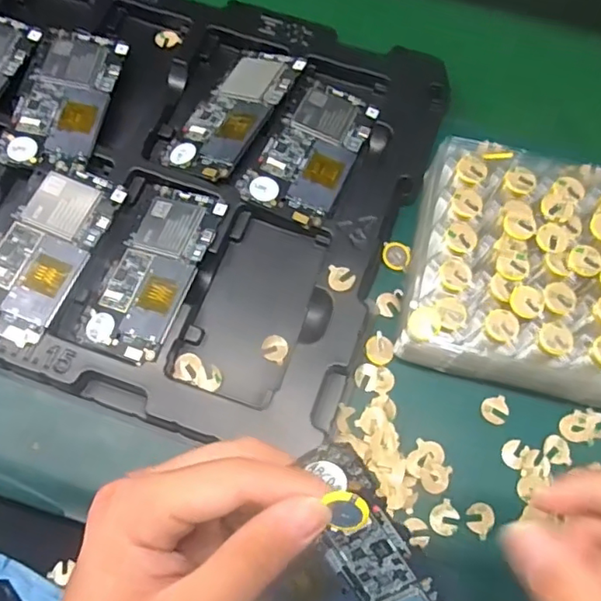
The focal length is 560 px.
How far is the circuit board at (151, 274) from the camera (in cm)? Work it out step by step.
Edge pixels: (181, 190), (103, 351)
Physical size ≈ 12.1 cm
Size in the image = √((181 - 103)² + (351 - 190)²) = 179 px
Depth = focal length × physical size / size in the image = 560 × 12.1 / 179 = 37.9 cm
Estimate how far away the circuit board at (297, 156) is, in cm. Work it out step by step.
Edge pixels: (335, 80), (269, 208)
Physical size ≈ 10.7 cm
Size in the image = √((335 - 269)² + (208 - 80)²) = 144 px
Depth = focal length × physical size / size in the image = 560 × 10.7 / 144 = 41.6 cm
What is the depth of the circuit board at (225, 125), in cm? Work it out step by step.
Edge pixels: (273, 54), (189, 172)
Physical size ≈ 10.9 cm
Size in the image = √((273 - 189)² + (172 - 54)²) = 145 px
Depth = focal length × physical size / size in the image = 560 × 10.9 / 145 = 42.1 cm
